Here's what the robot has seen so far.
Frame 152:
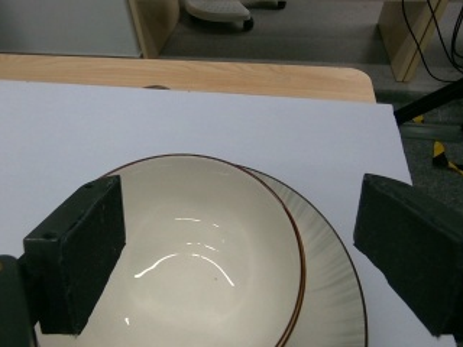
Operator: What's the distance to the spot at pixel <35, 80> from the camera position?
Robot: about 39.7 centimeters
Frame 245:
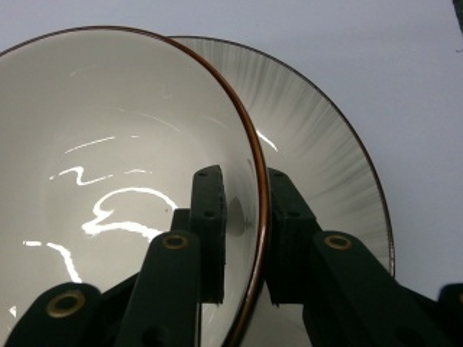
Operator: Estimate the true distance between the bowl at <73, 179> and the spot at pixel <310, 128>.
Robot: about 9.4 centimeters
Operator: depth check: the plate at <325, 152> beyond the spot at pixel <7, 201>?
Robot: yes
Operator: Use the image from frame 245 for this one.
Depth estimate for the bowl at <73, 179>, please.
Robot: about 11.1 centimeters
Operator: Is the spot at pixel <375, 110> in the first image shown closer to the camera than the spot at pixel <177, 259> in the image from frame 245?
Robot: no
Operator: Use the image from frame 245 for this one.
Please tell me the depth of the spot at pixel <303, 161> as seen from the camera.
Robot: about 13.2 centimeters
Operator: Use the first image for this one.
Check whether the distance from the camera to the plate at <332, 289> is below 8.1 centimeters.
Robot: no
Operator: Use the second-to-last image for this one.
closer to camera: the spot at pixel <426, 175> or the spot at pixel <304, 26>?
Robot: the spot at pixel <426, 175>
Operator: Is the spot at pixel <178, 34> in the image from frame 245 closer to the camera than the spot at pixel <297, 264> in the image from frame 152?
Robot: no
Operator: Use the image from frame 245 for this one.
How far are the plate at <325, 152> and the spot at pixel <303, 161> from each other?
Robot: about 1.1 centimeters
